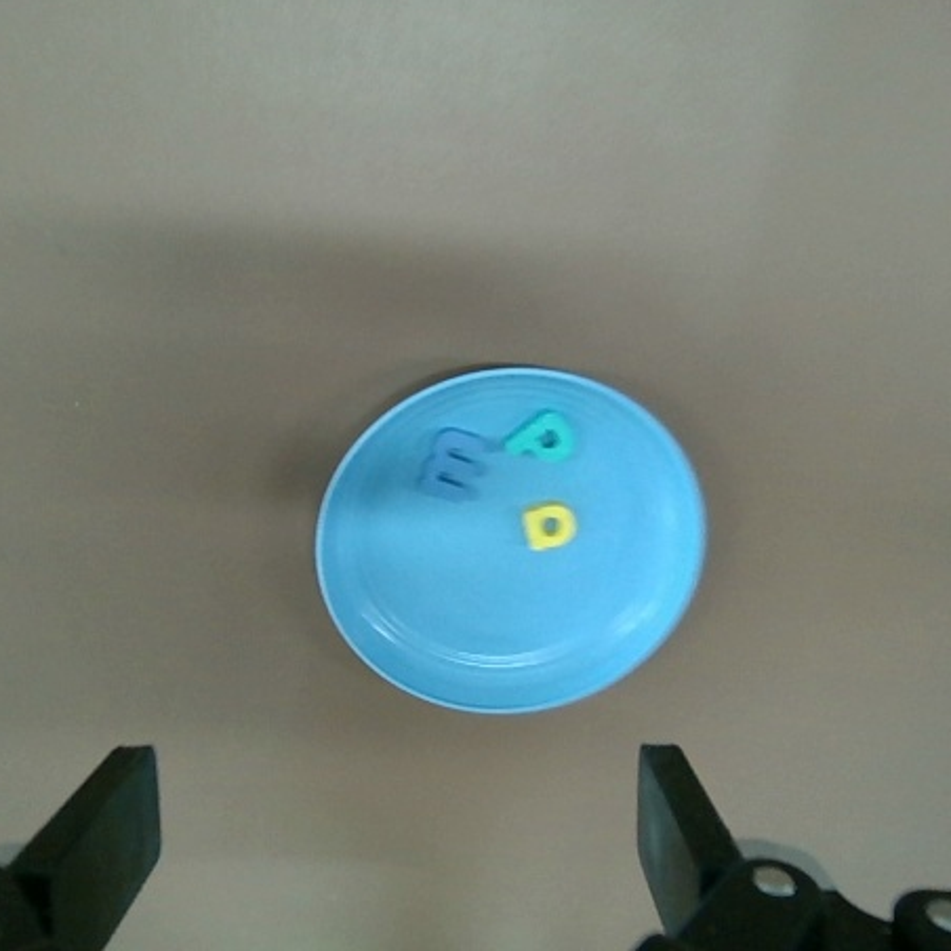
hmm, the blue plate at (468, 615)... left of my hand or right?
right
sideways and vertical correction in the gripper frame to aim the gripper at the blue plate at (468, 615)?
1.8 cm to the right; 4.9 cm down
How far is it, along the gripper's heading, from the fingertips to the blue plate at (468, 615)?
about 27.6 cm
